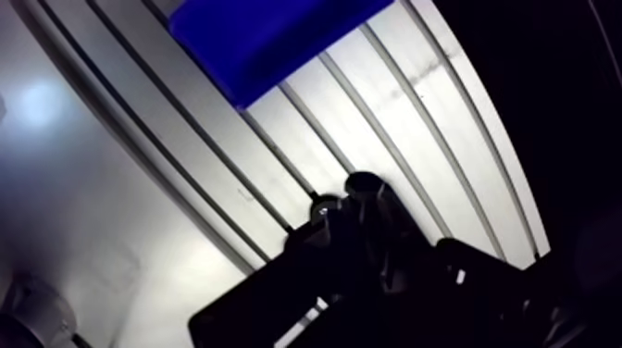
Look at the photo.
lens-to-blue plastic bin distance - 330mm
